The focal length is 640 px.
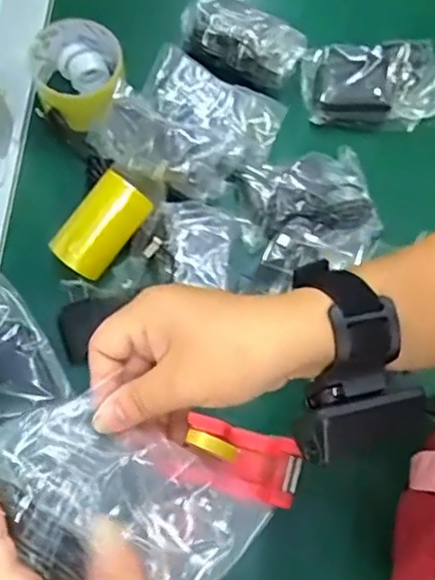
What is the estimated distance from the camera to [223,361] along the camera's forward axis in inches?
11.74

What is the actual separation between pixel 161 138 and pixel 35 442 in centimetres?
32.5

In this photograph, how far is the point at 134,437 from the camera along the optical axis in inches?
12.39

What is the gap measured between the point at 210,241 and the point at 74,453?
27.7cm

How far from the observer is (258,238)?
1.861 feet

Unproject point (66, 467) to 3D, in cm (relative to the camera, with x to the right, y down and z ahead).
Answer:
(-7.0, 8.2, 29.4)

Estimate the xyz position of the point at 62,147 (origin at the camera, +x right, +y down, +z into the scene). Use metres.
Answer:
(-0.147, -0.136, 0.607)

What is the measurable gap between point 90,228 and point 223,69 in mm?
222

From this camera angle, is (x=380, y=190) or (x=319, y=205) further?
(x=380, y=190)

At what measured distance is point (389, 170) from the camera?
0.700 meters

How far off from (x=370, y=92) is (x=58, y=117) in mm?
283

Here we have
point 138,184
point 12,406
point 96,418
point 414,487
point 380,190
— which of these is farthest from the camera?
point 380,190

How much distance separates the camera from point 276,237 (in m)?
0.549

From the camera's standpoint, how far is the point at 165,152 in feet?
1.803

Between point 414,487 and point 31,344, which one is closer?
point 414,487

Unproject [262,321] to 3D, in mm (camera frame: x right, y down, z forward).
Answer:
(22, 15, 306)

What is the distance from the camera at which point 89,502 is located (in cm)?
28.1

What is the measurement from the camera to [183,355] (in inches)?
11.76

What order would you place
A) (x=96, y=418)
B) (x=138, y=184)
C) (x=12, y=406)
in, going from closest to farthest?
(x=96, y=418) → (x=12, y=406) → (x=138, y=184)

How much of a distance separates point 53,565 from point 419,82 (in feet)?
1.728

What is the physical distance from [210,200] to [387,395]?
0.295m

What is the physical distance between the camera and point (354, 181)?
57.7 cm

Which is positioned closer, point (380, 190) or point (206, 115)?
point (206, 115)
